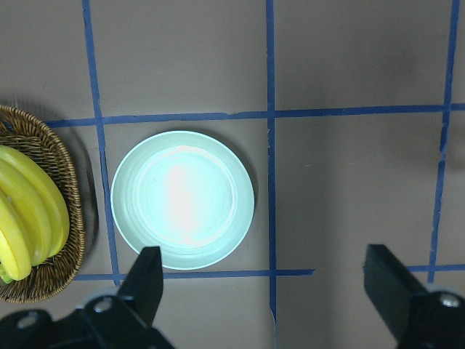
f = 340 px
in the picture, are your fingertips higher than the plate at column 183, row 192 No
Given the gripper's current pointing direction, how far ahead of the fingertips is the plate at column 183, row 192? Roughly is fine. 32 centimeters
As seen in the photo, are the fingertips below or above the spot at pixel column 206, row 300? Above
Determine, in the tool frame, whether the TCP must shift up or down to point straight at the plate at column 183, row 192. Down
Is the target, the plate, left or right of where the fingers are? Left
